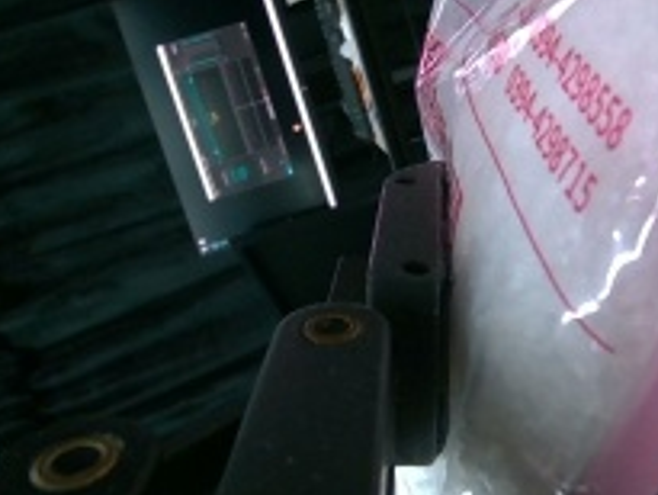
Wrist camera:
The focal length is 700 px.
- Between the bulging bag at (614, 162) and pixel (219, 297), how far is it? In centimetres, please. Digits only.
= 260.4
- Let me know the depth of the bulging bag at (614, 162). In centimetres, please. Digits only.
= 6.8
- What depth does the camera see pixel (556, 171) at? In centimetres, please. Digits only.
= 7.8
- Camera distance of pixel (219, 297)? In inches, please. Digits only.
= 103.7
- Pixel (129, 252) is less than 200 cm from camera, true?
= no
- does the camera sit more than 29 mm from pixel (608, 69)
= yes
